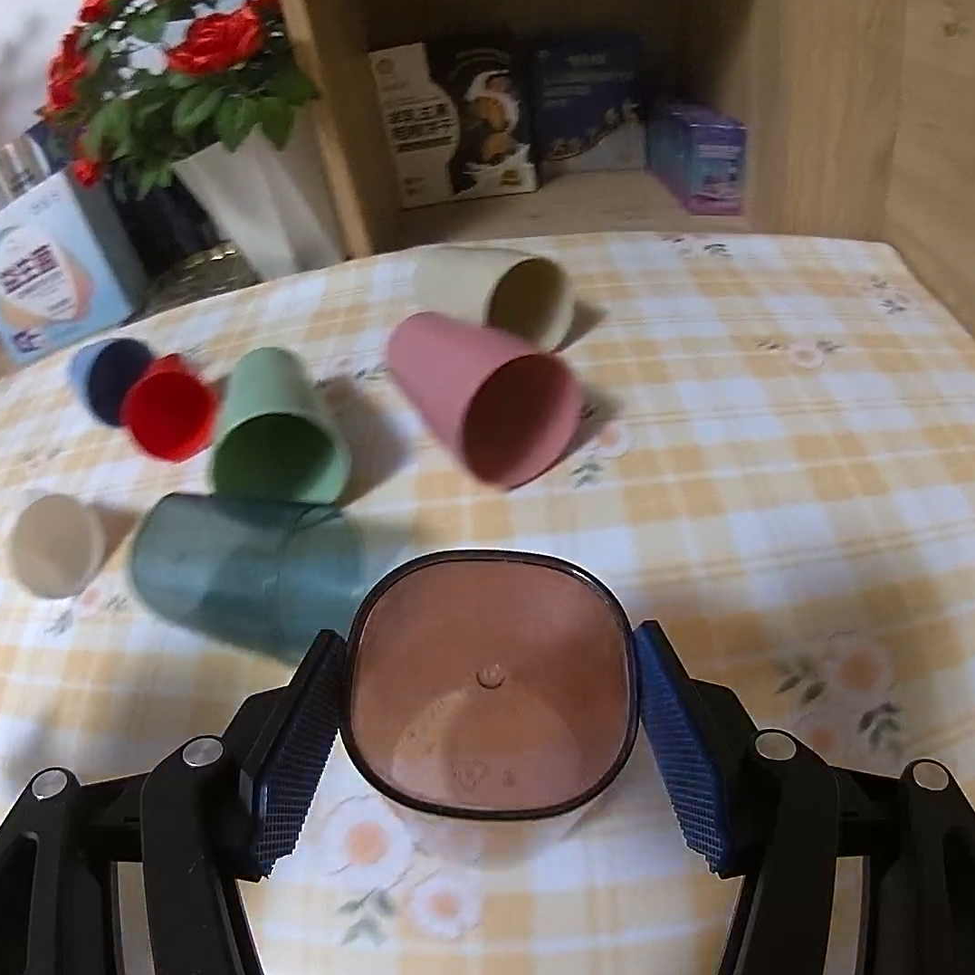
1. Panning a tight window horizontally from the green cup near x=280, y=445 toward the beige cup near x=531, y=310: is that a pan to the right or left?
right
2. Sweeping your eyes across this photo in one direction, from which side, left or right, should you start so that the beige cup near x=531, y=310 is seen before the green cup near x=280, y=445?
right
